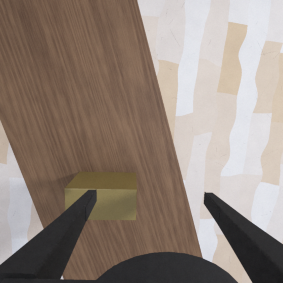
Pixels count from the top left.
The z-distance from the camera to point x=52, y=154 is 278 millimetres.
The distance from the camera to the box @ x=108, y=194 is 222 millimetres.
The depth of point x=115, y=147 is 280 millimetres.
From where the picture was taken, point x=132, y=28 is about 257 millimetres away.
In camera coordinates, point x=115, y=174 has a depth of 274 millimetres.
Point x=51, y=183 is at a depth of 284 millimetres.
From the lens, point x=187, y=113 is about 278 millimetres away.
Point x=233, y=34 has a depth from the camera of 264 millimetres.
